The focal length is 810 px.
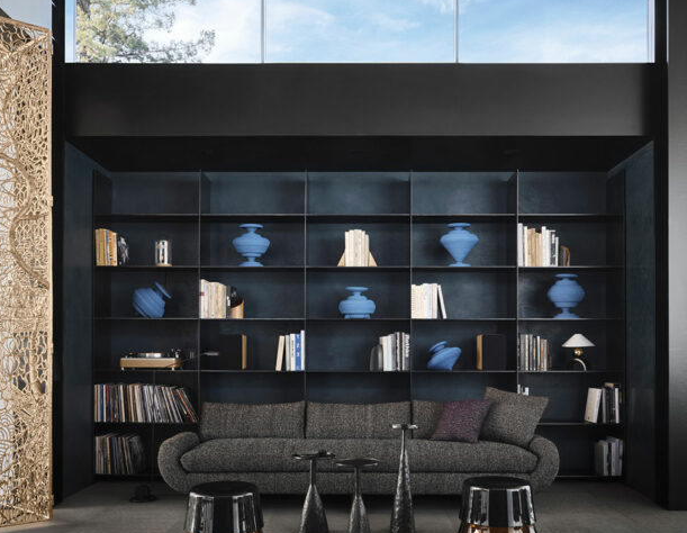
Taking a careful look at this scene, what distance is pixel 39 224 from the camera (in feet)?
18.6

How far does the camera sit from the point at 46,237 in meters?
5.65

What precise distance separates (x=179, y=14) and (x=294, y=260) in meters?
2.37

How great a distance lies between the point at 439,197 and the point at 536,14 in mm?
1896

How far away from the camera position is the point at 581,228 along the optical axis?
740cm

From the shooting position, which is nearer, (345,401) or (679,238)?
(679,238)

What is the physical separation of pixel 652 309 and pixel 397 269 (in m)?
2.16

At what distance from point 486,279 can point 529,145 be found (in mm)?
1510

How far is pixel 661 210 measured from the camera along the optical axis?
6.05 meters

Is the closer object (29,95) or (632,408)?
(29,95)

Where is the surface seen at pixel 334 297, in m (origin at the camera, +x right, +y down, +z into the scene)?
(-0.08, 0.28, 7.44)

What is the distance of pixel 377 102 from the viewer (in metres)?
6.13

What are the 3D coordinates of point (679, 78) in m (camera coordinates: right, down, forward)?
(2.49, -1.40, 5.96)

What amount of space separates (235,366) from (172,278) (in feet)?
3.39

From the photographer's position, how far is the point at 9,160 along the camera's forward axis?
5.34 meters

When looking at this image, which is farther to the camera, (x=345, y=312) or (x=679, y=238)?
(x=345, y=312)

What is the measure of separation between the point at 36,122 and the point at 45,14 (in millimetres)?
869

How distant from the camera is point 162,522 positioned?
18.6 feet

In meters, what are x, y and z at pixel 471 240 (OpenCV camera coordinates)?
(1.12, -0.23, 7.08)

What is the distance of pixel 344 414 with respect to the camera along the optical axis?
6.60 meters

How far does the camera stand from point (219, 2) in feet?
20.7
